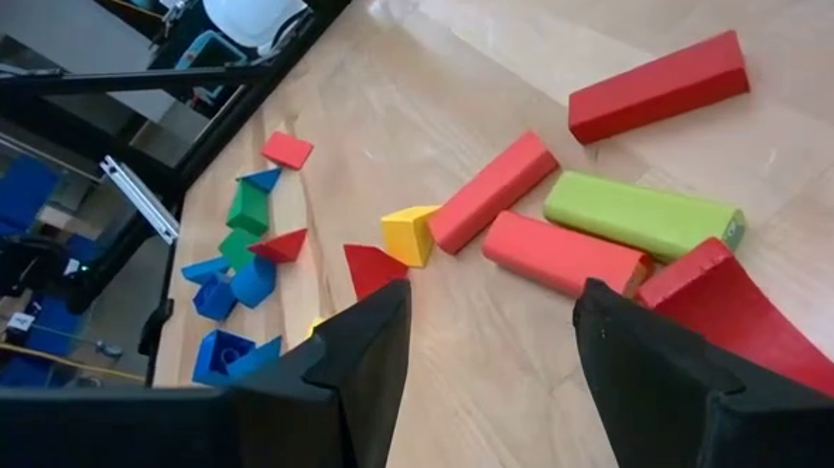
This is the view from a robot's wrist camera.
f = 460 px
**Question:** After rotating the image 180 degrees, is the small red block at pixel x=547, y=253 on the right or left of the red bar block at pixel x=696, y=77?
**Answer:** Right

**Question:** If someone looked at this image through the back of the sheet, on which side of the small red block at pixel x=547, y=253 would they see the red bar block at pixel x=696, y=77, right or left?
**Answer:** Left

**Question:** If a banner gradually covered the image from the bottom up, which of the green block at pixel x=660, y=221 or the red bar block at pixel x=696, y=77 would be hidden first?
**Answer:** The green block

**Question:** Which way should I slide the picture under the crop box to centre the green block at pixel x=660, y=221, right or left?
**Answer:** Left

